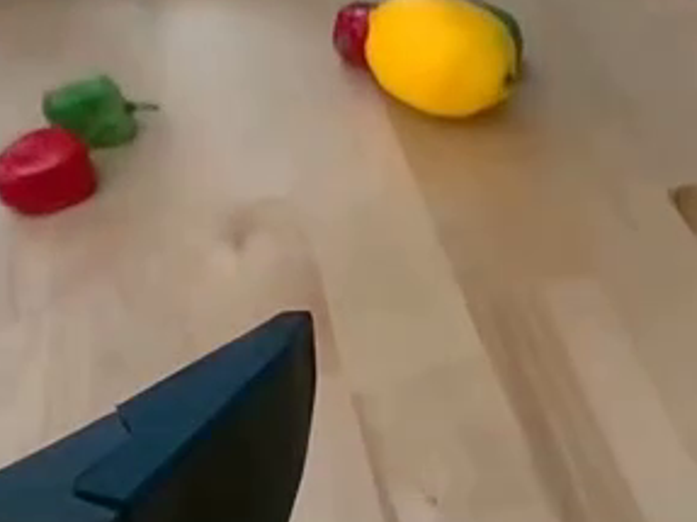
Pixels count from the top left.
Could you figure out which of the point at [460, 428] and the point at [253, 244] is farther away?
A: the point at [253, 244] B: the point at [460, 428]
A: the point at [253, 244]
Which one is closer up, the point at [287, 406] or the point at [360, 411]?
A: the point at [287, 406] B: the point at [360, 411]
A: the point at [287, 406]
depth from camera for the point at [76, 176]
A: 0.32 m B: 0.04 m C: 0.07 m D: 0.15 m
A: 0.32 m
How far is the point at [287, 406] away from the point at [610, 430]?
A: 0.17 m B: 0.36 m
A: 0.17 m
